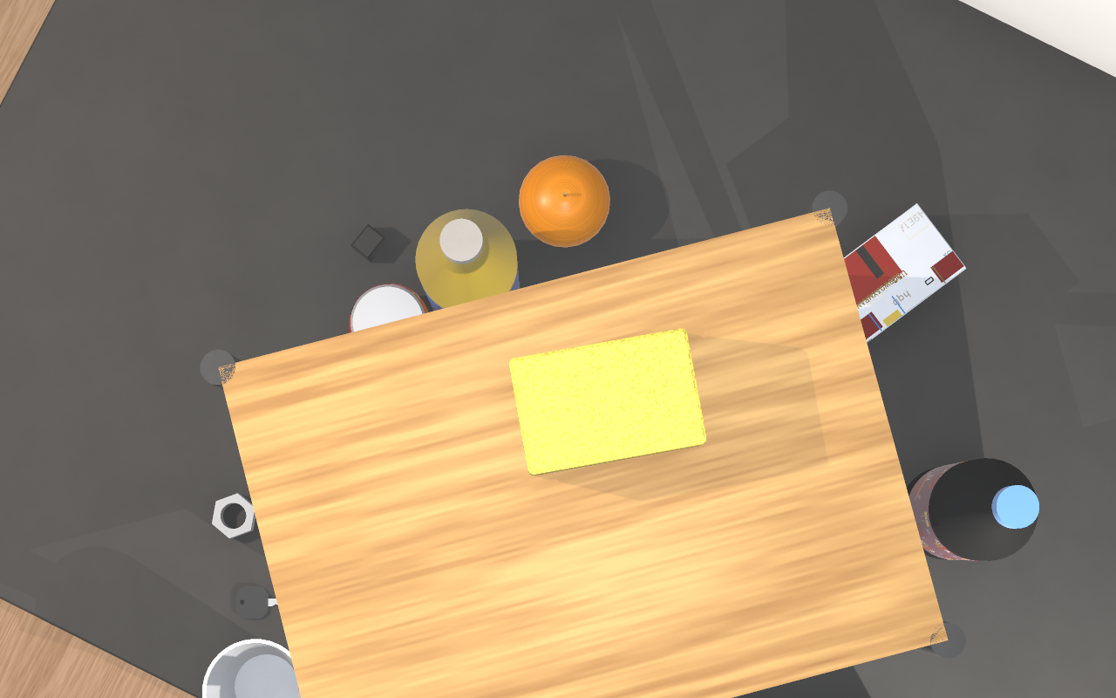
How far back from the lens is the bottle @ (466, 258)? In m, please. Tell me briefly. 1.69 metres.
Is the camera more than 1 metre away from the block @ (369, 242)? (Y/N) Y.
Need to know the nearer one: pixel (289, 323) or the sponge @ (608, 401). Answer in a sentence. The sponge @ (608, 401) is the nearer one.
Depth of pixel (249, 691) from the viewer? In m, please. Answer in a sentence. Its depth is about 1.96 metres.
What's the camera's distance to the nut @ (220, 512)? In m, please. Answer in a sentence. I'd estimate 1.96 metres.
